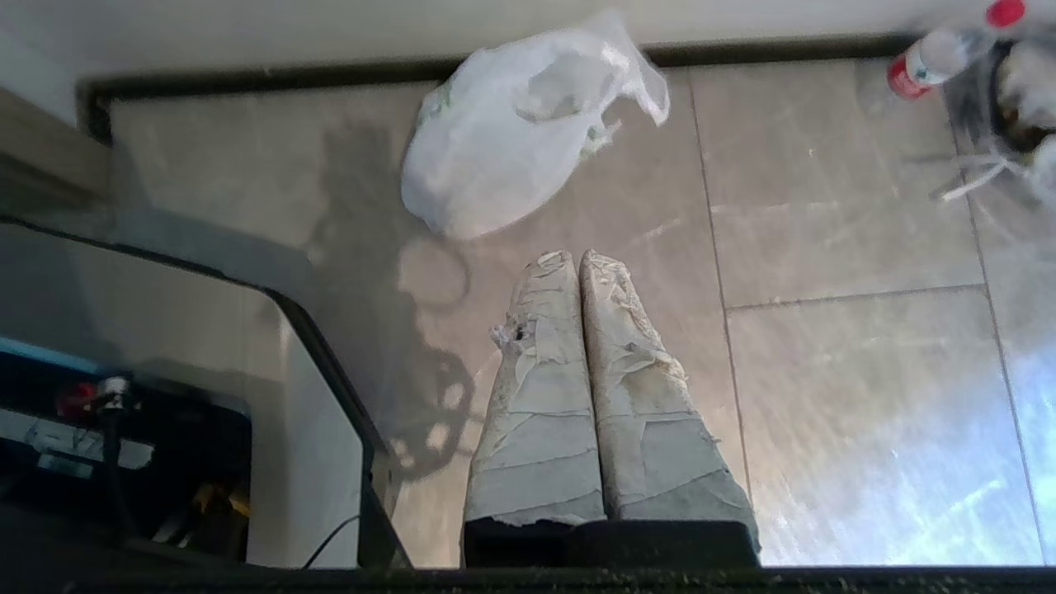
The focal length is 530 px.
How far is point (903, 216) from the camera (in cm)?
79.1
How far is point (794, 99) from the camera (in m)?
0.803
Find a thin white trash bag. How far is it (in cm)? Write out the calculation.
Position in the image: (511, 124)
Edges: (474, 53), (563, 184)
Span in the image = √((563 − 474)² + (184 − 53)²) = 158 px
Actual span ≈ 15.2 cm
Depth = focal length × actual span / span in the image = 530 × 15.2 / 158 = 51.0 cm
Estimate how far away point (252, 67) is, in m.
0.702
